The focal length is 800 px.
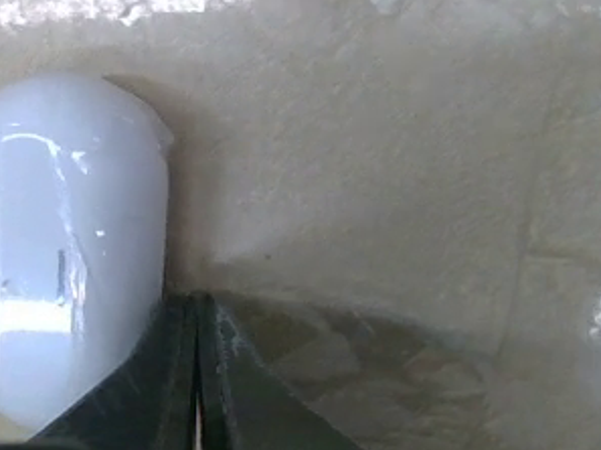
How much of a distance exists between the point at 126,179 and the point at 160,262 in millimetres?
18

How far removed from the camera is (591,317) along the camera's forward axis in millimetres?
134

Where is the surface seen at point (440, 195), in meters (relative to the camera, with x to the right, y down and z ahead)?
(0.023, -0.005, 0.137)

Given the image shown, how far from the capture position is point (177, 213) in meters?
0.150

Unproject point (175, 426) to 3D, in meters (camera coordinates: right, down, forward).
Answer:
(-0.013, 0.022, 0.085)

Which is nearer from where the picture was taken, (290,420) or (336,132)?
(290,420)

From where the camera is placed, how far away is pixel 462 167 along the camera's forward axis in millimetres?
135

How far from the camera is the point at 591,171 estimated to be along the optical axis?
0.426 ft

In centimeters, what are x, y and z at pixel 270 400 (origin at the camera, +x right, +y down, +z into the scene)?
(-0.4, 2.0, 9.3)

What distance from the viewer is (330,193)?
0.141 m

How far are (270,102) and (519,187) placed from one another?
4.4 cm

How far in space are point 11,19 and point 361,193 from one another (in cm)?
7.7

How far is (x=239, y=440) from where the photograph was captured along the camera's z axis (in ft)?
0.263

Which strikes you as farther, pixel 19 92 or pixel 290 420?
pixel 19 92

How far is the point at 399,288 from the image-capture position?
14.1 cm

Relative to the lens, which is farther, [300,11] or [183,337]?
[300,11]

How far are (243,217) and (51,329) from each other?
0.130ft

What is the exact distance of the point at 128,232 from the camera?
13.2 cm

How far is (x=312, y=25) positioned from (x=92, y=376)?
0.232 ft

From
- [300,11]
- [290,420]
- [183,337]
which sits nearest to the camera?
[290,420]

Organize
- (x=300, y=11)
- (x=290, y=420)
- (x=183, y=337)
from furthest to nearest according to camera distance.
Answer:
(x=300, y=11), (x=183, y=337), (x=290, y=420)

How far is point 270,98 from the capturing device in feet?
0.463

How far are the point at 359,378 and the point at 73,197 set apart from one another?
6.0 cm
